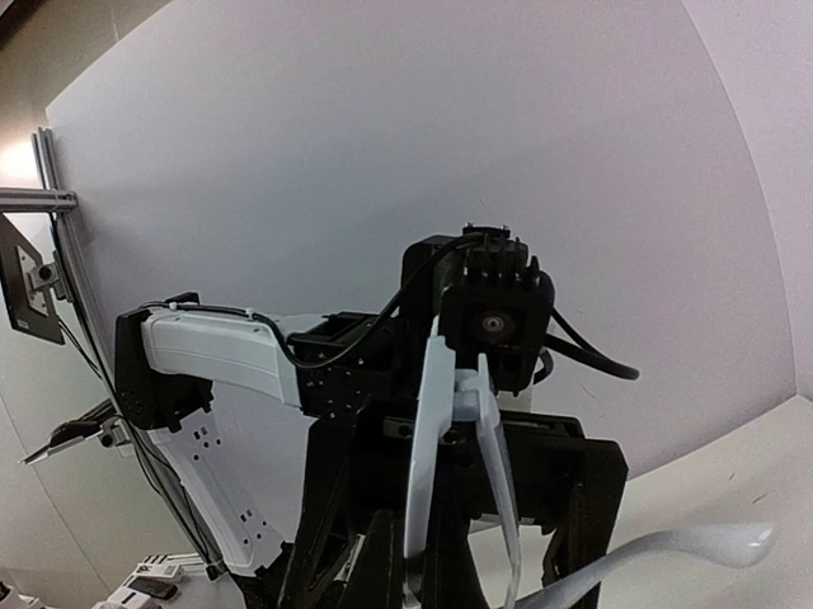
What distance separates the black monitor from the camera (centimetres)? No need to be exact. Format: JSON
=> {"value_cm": 55}
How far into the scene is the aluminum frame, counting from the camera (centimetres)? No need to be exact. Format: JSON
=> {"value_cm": 58}
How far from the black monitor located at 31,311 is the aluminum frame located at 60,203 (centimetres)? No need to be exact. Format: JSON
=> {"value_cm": 19}
